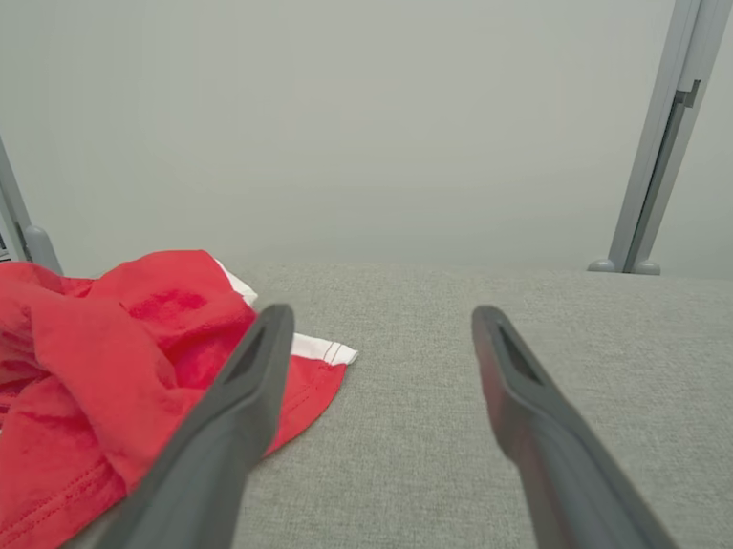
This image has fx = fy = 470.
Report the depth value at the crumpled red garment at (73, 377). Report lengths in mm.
208 mm
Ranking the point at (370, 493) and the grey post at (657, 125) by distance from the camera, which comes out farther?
the grey post at (657, 125)
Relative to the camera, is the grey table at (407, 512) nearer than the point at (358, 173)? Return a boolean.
true
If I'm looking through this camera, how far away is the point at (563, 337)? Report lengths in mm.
314 mm
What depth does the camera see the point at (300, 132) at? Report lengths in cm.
67.6 cm
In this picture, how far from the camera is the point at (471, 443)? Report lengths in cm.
23.8 cm
